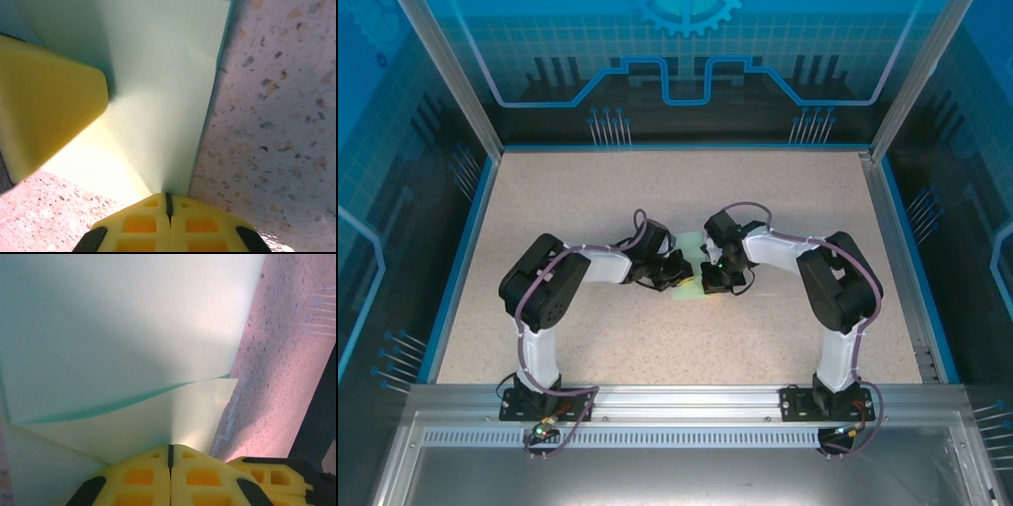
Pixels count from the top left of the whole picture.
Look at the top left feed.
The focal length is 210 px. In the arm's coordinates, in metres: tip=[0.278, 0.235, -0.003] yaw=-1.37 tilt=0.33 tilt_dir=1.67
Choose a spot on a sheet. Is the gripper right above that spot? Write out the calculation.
Sheet: pixel (163, 78)
Going straight down, the gripper lands at: (171, 204)
Error right in the picture ≈ -0.003 m
Error up in the picture ≈ 0.056 m
Picture right, in the arm's axes = (cos(yaw), sin(yaw)) = (cos(-1.37), sin(-1.37)) = (0.199, -0.980)
Picture up, in the arm's axes = (-sin(yaw), cos(yaw)) = (0.980, 0.199)
Move = error right × picture right + error up × picture up = -0.003 × (0.199, -0.980) + 0.056 × (0.980, 0.199) = (0.054, 0.014) m
Target = tip + move = (0.278, 0.235) + (0.054, 0.014) = (0.332, 0.249) m
Length of the move = √(0.054² + 0.014²) = 0.056 m
Lined up (within 0.02 m)? 0.056 ≥ 0.02, so no
